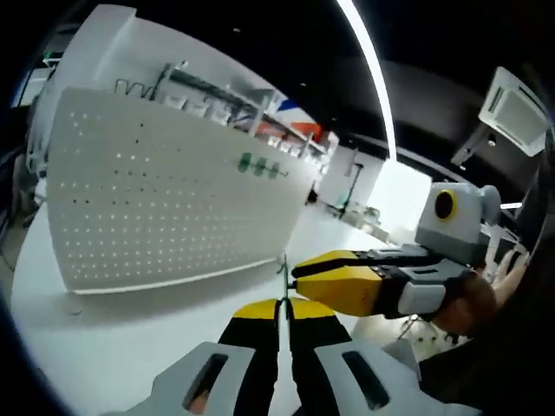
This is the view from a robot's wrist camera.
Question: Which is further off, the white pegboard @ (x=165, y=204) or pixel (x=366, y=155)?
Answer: pixel (x=366, y=155)

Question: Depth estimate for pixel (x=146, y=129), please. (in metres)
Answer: 0.205 metres

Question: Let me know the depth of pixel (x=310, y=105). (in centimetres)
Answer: 359.0 centimetres

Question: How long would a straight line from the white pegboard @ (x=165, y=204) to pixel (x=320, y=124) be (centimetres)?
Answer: 503.8 centimetres

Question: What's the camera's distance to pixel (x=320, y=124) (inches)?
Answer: 178.6 inches

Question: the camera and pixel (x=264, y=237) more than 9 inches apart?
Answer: yes

